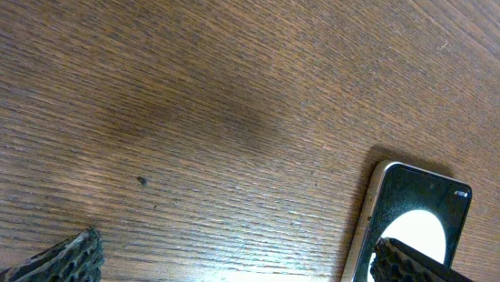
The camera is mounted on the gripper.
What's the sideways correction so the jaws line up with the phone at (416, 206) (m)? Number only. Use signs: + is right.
0.088
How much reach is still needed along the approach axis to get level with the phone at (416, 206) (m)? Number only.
0.049
